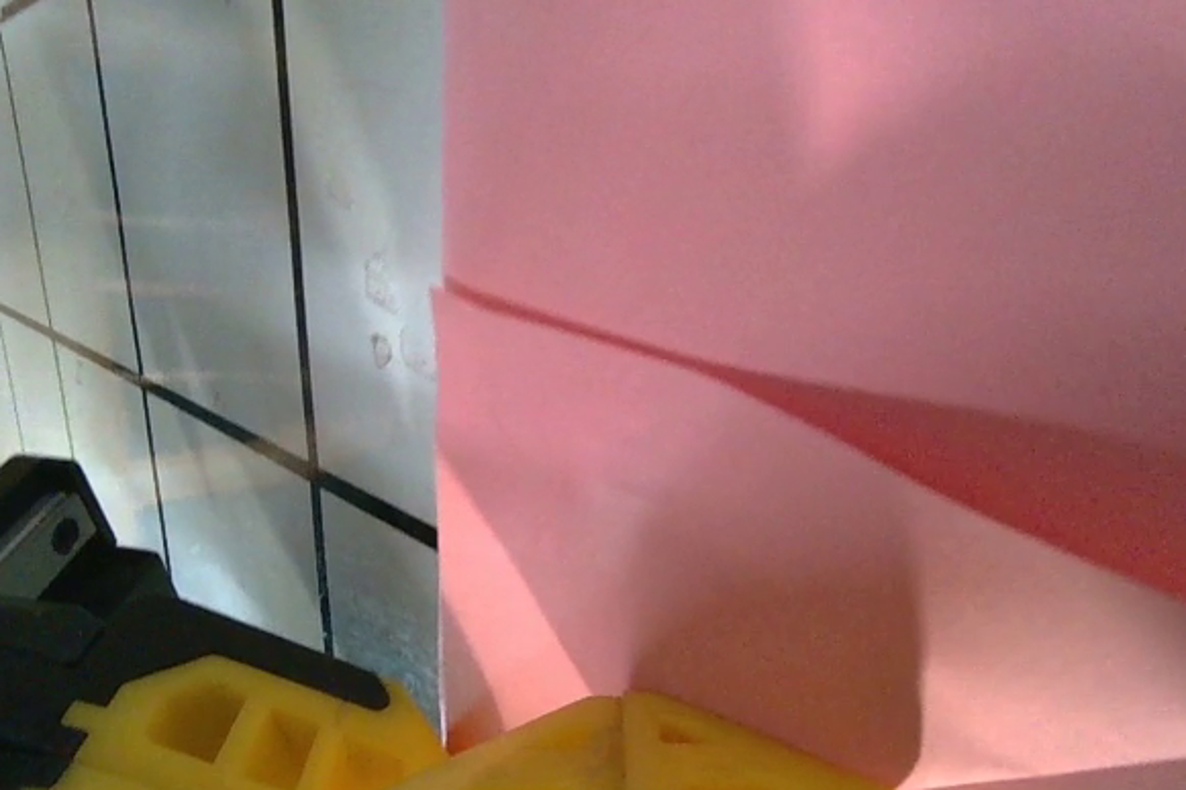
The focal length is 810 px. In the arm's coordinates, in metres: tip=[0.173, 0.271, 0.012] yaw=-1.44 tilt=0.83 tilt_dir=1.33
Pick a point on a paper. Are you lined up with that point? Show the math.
Paper: pixel (829, 209)
Spot straight below the gripper: (641, 728)
Gap right in the picture ~ 0.024 m
Gap up in the picture ~ 0.057 m
Picture right, in the arm's axes = (cos(yaw), sin(yaw)) = (cos(-1.44), sin(-1.44)) = (0.130, -0.991)
Picture up, in the arm's axes = (-sin(yaw), cos(yaw)) = (0.991, 0.130)
Move = gap right * picture right + gap up * picture up = 0.024 * (0.130, -0.991) + 0.057 * (0.991, 0.130) = (0.060, -0.016) m
New position = tip + move = (0.173, 0.271) + (0.060, -0.016) = (0.233, 0.255) m
Distance to move = sqrt(0.060**2 + (-0.016)**2) = 0.062 m
Lined up (within 0.02 m)? 0.062 >= 0.02, so no
